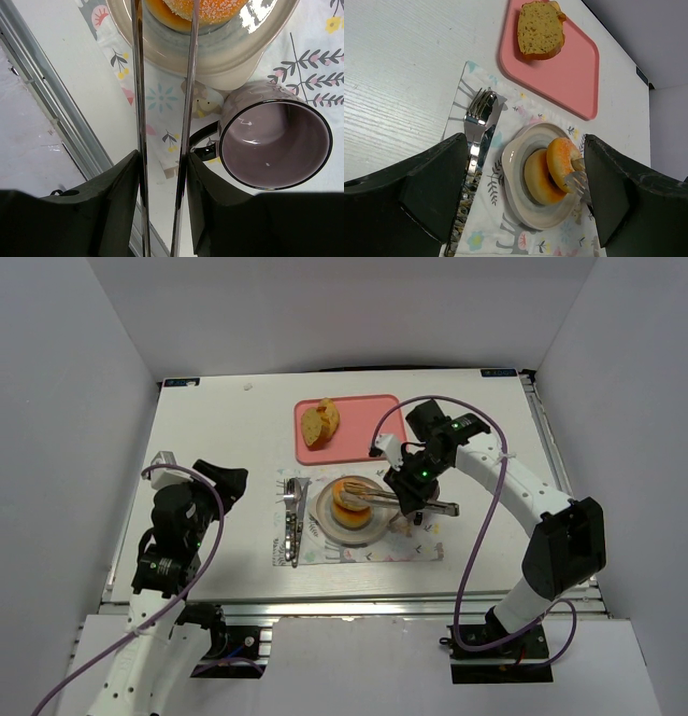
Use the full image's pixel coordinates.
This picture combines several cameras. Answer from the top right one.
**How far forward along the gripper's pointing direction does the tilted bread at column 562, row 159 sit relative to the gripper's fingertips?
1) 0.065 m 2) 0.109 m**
2)

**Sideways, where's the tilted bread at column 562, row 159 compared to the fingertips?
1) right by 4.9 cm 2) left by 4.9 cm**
1)

